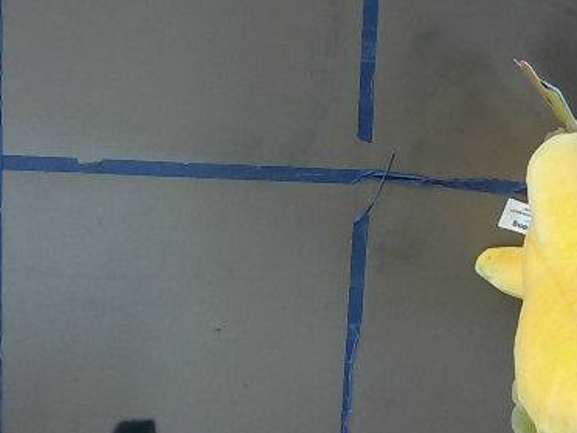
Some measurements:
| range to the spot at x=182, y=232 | 19.0 in. |
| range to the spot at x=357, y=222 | 18.8 in. |
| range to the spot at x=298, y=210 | 18.8 in. |
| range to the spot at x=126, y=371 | 19.7 in. |
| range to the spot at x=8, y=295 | 19.5 in. |
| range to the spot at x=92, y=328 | 19.6 in. |
